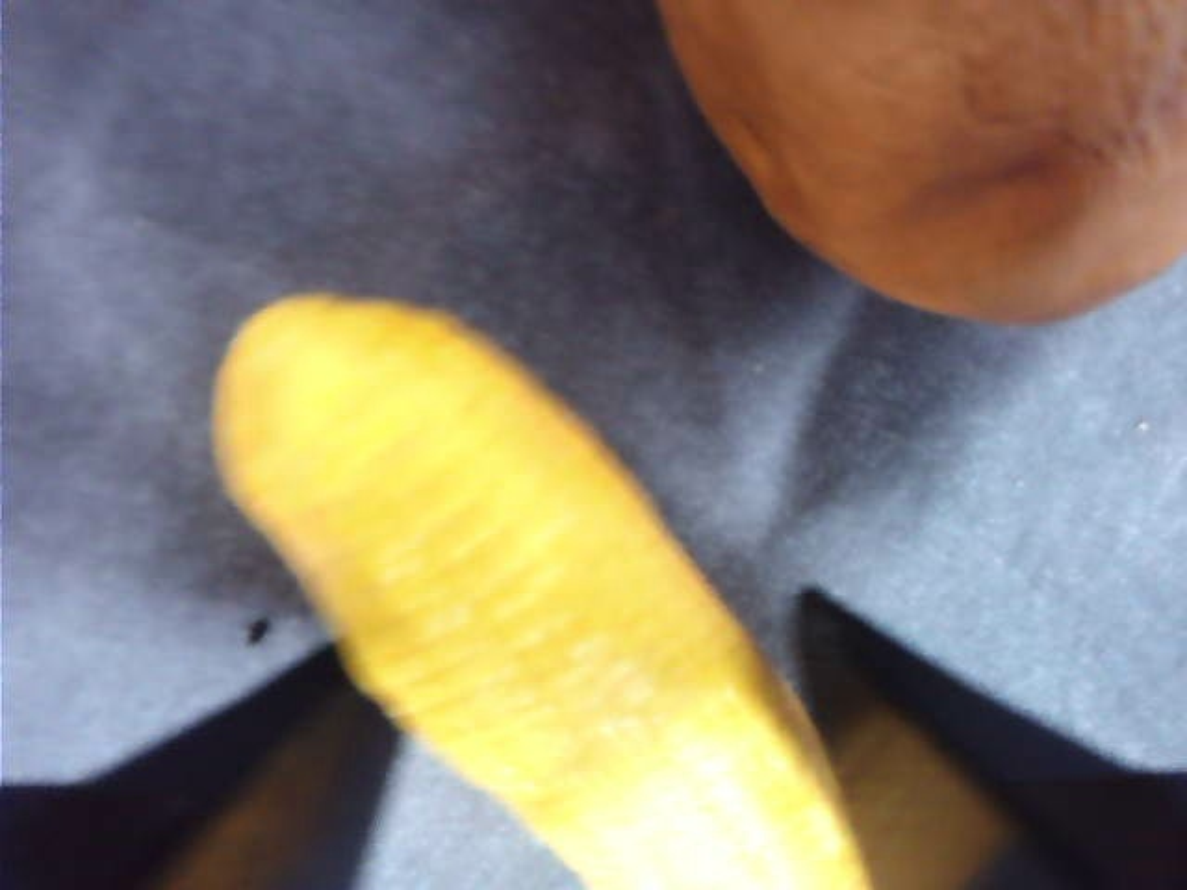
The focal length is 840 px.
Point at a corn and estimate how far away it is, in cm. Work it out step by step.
Position in the image: (522, 633)
Opposite edges: (397, 726), (662, 526)
Size in the image = √((662 − 397)² + (726 − 526)²) = 332 px
Real size ≈ 4.4 cm
Depth = focal length × real size ÷ size in the image = 840 × 4.4 ÷ 332 = 11.1 cm
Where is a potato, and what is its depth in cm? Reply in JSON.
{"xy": [944, 151], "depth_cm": 8.1}
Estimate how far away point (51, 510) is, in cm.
11.2
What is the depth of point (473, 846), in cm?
15.3
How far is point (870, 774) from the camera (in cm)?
10.2
